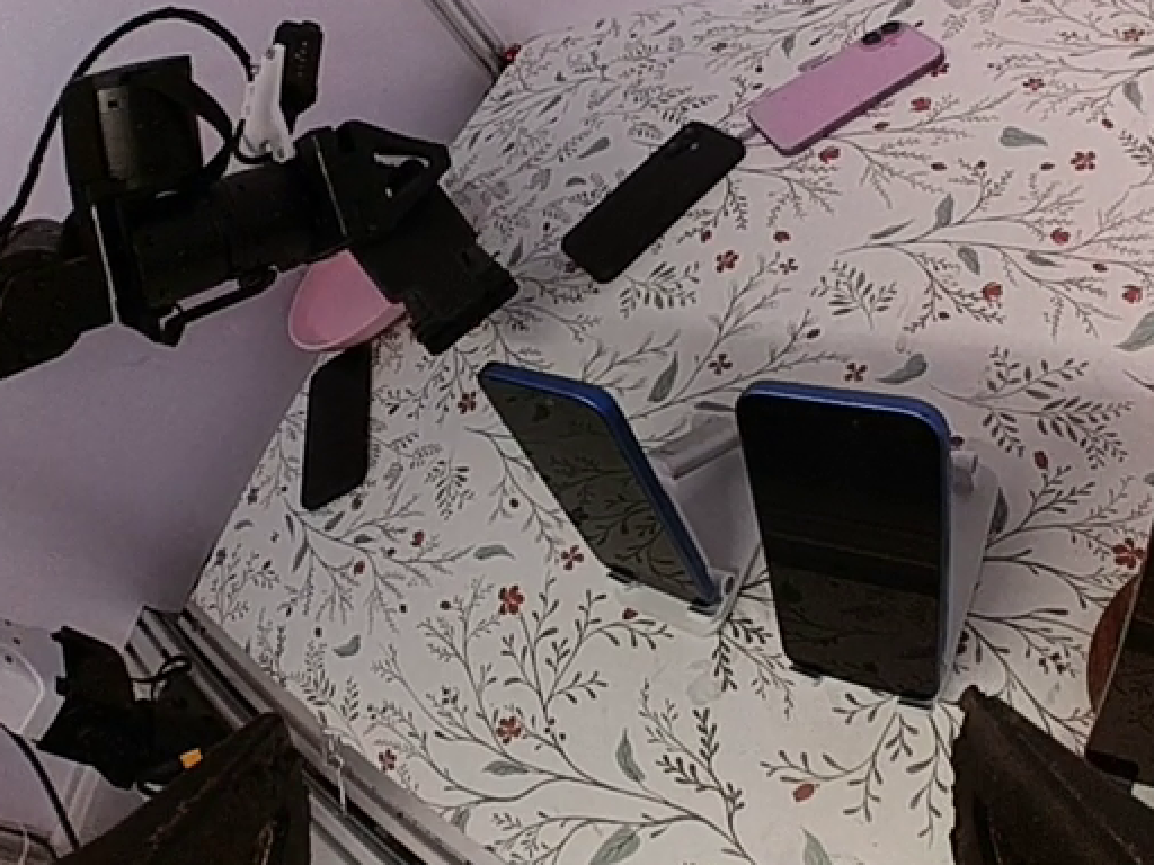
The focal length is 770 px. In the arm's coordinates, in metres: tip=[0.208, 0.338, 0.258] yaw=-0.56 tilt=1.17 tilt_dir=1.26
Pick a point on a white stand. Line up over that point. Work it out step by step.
White stand: pixel (729, 539)
Spot straight below the gripper: (926, 810)
Offset right in the image: about -0.076 m
Offset up in the image: about 0.148 m
Image right, in the arm's axes = (cos(yaw), sin(yaw)) = (cos(-0.56), sin(-0.56)) = (0.847, -0.531)
Image up, in the arm's axes = (-sin(yaw), cos(yaw)) = (0.531, 0.847)
Move = offset right * image right + offset up * image up = -0.076 * (0.847, -0.531) + 0.148 * (0.531, 0.847) = (0.014, 0.166) m
Target = tip + move = (0.208, 0.338) + (0.014, 0.166) = (0.222, 0.504) m
Length of the move = sqrt(0.014^2 + 0.166^2) = 0.167 m
Lined up before the move (within 0.02 m)? 0.167 >= 0.02, so no
